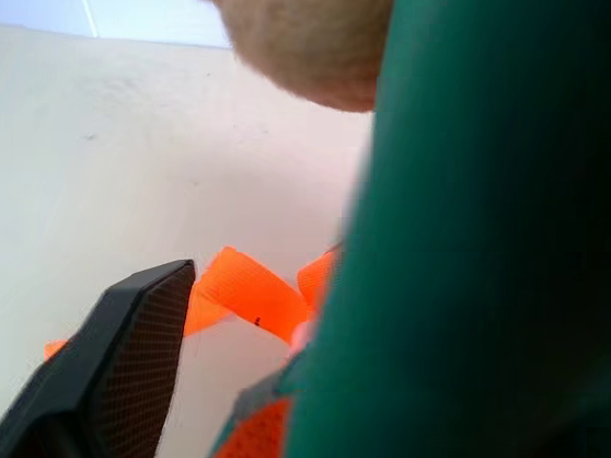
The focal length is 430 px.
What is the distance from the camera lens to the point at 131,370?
68 millimetres

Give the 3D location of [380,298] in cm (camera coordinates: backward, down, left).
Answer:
(-6.0, 1.0, -1.0)

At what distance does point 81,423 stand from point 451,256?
0.177 feet

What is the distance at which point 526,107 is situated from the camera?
50 millimetres

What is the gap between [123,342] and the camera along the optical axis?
2.61 inches

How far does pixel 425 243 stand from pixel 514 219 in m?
0.011

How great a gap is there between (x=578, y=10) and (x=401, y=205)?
28 millimetres

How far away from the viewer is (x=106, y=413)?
0.061 meters

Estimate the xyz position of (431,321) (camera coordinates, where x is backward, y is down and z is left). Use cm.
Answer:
(-5.8, 1.2, -1.7)

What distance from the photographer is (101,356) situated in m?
0.063

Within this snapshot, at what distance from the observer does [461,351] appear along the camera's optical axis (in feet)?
0.187

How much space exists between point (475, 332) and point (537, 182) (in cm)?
2.1

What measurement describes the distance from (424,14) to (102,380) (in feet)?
0.214

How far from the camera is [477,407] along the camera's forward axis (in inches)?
2.32

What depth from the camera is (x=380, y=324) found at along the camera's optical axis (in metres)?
0.060

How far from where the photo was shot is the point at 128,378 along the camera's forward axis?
0.067 meters

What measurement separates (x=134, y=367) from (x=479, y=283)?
0.177 ft

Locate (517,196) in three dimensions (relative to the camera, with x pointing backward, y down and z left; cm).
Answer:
(-5.3, -0.4, -2.6)
